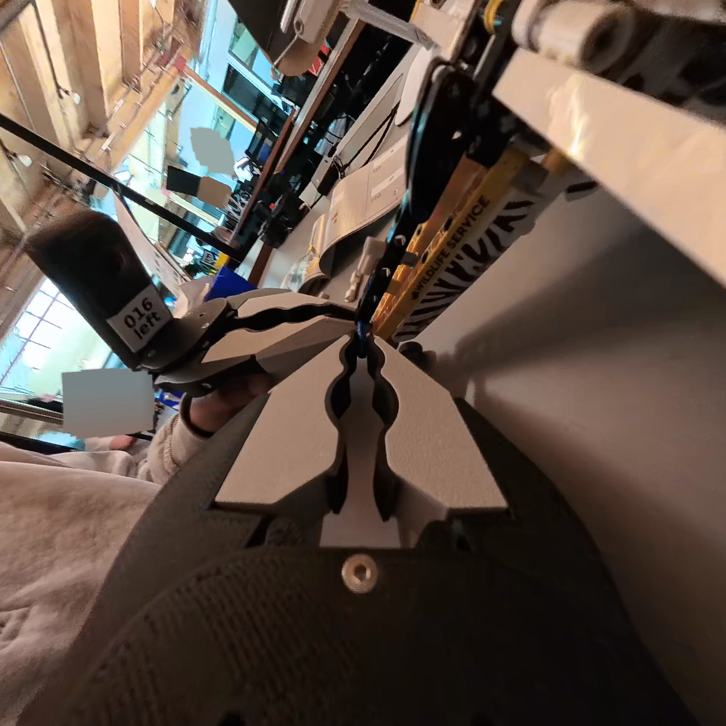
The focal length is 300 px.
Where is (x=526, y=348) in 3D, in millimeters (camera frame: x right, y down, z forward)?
(71, -7, 133)

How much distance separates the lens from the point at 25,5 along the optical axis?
2.730 metres

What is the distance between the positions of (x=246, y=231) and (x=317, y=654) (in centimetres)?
331.3

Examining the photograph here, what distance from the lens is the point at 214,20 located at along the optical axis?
4.953m

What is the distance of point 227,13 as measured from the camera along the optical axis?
493.9cm

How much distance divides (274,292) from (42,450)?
73.8 centimetres

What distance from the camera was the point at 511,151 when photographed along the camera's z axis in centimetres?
8.7

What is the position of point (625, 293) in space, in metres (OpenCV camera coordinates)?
(0.094, -0.025, 0.110)

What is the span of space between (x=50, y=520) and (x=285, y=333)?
0.682 feet

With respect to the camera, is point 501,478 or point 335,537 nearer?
point 501,478

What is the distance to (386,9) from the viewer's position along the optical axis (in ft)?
4.613

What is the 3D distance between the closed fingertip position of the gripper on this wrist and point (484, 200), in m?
0.077

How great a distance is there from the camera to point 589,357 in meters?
0.111

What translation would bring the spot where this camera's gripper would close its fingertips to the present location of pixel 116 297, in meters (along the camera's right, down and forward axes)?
(-0.151, -0.026, 0.034)

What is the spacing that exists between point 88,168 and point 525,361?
6.393 feet

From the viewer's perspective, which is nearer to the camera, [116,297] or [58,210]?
[116,297]

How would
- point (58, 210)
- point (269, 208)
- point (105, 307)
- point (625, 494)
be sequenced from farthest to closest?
point (58, 210), point (269, 208), point (105, 307), point (625, 494)

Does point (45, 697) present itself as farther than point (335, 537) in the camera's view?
No

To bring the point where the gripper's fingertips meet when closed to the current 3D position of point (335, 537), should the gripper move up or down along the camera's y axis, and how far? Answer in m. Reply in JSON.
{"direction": "down", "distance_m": 0.120}

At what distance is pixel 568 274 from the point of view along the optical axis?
13.0cm

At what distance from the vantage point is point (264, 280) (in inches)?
30.40

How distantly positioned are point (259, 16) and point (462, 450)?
0.483 metres

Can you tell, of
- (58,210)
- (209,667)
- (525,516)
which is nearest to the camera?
(209,667)

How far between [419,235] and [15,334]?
715.7cm

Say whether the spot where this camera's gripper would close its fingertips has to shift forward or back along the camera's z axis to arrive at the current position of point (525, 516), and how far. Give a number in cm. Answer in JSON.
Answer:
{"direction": "back", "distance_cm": 9.0}

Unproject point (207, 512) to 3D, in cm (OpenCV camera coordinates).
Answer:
(-3.2, 3.1, 6.2)

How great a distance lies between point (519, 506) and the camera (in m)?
0.064
